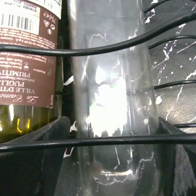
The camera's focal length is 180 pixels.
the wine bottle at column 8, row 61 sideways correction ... Left: 0.07 m.
